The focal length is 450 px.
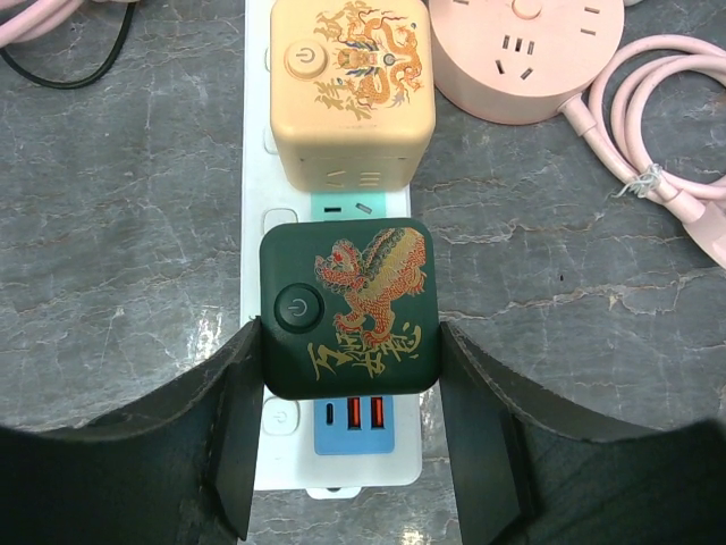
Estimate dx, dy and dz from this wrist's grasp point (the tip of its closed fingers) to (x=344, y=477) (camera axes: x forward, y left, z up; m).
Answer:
(0.029, 0.005, -0.061)

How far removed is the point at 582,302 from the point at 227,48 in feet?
0.779

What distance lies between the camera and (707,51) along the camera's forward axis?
0.245 m

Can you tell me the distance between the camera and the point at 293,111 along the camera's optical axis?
146mm

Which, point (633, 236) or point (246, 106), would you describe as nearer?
point (246, 106)

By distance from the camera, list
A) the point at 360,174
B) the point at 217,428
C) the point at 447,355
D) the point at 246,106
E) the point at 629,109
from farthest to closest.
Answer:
the point at 629,109, the point at 246,106, the point at 360,174, the point at 447,355, the point at 217,428

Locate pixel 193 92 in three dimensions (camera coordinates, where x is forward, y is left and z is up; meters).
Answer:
(0.242, 0.092, 0.099)

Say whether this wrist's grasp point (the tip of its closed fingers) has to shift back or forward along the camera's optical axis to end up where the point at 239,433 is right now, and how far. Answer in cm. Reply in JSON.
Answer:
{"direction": "back", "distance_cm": 4.5}

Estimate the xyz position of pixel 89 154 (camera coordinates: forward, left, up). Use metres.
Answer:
(0.236, 0.146, 0.063)

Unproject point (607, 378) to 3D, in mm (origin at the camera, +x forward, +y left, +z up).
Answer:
(223, -125, -53)

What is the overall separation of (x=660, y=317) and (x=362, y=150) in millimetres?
185

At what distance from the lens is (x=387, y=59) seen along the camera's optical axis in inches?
5.89

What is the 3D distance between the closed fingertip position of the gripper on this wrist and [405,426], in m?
0.058

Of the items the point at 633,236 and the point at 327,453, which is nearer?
the point at 327,453

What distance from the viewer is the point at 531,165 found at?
240mm

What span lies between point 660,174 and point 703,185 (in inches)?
0.90

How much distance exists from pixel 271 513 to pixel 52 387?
0.408 ft

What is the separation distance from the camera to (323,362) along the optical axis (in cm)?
13.6

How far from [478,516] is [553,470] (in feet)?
0.152

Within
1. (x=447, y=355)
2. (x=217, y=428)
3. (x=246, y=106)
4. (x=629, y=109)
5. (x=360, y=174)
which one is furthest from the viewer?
(x=629, y=109)

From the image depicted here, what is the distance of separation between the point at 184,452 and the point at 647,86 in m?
0.273

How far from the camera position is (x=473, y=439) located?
3.88 inches

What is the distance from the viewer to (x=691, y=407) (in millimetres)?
222

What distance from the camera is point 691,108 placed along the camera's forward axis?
0.812ft

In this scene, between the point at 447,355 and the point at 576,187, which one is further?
the point at 576,187

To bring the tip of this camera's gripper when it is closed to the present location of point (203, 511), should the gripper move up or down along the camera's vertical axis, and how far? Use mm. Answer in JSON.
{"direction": "down", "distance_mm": 23}

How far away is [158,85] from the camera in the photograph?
0.243 m
